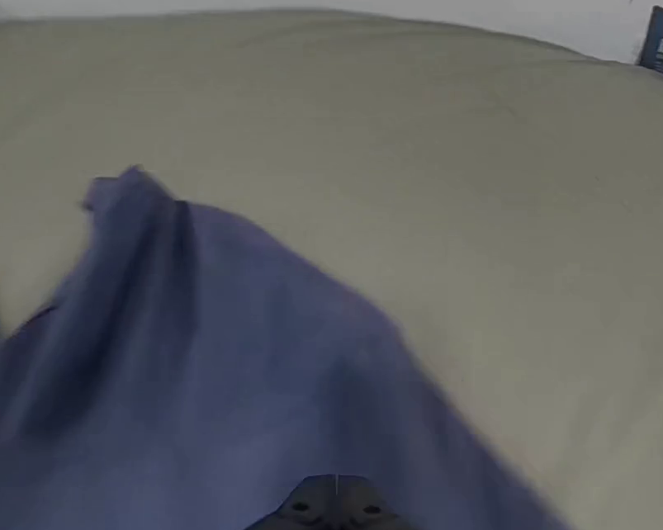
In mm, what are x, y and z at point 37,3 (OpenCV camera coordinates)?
(-678, -604, 837)

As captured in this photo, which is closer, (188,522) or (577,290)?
(188,522)

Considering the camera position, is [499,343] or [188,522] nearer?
[188,522]

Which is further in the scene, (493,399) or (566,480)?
(493,399)

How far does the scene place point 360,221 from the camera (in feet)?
0.961

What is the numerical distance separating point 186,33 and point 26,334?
0.567 m

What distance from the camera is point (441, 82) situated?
484 mm

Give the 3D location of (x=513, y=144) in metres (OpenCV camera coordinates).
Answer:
(0.158, -0.106, 0.382)

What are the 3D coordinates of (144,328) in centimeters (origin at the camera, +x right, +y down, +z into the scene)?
(-8.8, 3.0, 20.8)

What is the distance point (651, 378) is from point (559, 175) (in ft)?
0.640

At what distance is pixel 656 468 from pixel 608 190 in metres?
0.240

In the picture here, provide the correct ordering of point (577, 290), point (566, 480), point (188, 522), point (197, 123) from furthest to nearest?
point (197, 123) > point (577, 290) > point (566, 480) > point (188, 522)

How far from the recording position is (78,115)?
40.5cm

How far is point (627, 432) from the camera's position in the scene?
19.0 centimetres

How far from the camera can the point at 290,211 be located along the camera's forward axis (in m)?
0.297

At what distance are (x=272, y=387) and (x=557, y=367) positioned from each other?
14.2cm

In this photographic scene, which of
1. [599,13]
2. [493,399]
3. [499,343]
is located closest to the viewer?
[493,399]

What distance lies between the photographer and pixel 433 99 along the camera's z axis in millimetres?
446

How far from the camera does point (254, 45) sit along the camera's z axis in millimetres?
558

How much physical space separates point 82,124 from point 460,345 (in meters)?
0.382

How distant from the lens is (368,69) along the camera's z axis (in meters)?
0.499

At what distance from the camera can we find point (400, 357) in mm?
206

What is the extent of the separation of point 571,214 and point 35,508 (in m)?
0.364
